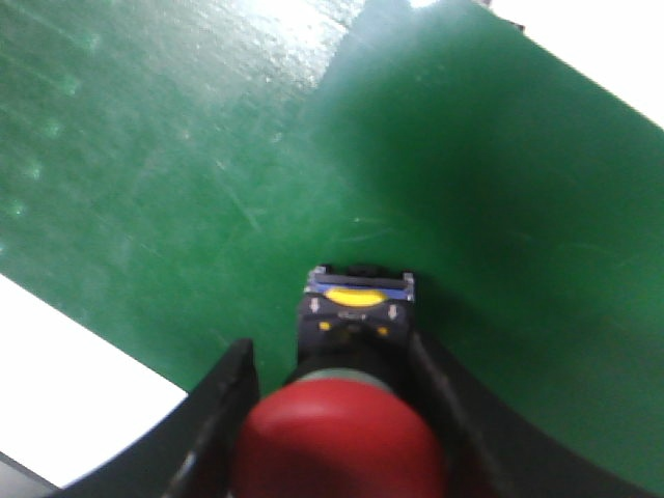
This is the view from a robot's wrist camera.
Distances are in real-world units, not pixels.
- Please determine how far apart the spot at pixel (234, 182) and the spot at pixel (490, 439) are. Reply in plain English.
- The spot at pixel (490, 439) lies at a distance from the spot at pixel (234, 182) of about 10.3 cm.
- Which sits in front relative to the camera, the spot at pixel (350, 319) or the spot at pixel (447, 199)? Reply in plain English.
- Looking at the spot at pixel (350, 319) and the spot at pixel (447, 199), what sits nearer the lens is the spot at pixel (350, 319).
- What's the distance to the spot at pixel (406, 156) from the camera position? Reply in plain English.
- From the lens, the spot at pixel (406, 156) is about 14.3 cm away.
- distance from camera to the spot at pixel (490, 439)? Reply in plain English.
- The camera sees the spot at pixel (490, 439) at a depth of 7.3 cm.
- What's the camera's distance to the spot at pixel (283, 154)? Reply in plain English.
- The z-distance from the camera to the spot at pixel (283, 154) is 14.7 cm.
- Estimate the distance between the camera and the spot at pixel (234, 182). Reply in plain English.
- The spot at pixel (234, 182) is at a depth of 15.1 cm.
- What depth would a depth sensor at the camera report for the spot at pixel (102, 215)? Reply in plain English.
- The camera depth at the spot at pixel (102, 215) is 15.9 cm.
